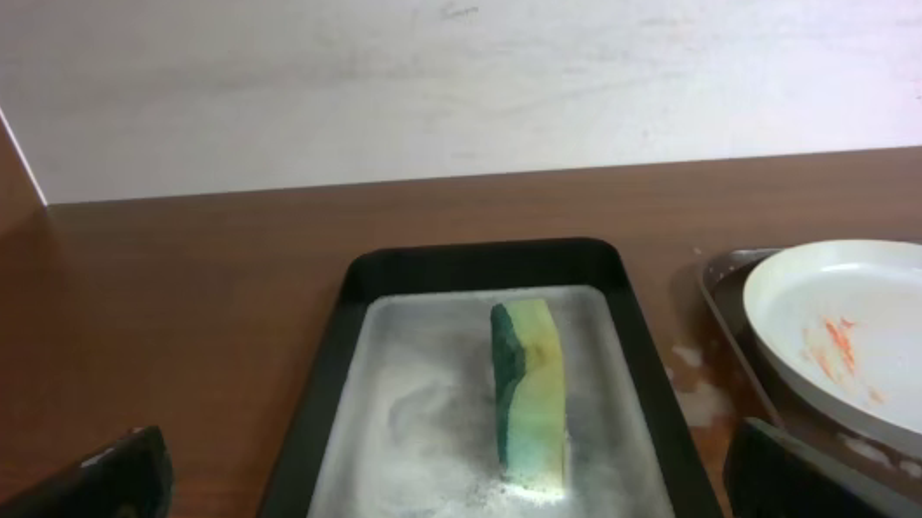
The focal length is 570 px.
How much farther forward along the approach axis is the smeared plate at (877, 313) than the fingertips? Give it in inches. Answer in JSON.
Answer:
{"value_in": 9.2}
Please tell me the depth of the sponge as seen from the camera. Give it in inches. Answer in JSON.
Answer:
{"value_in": 10.8}
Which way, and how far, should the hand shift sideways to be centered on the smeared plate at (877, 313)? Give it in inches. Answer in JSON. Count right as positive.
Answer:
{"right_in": 10.7}
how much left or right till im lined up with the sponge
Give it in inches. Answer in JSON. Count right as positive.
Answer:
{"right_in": 1.5}
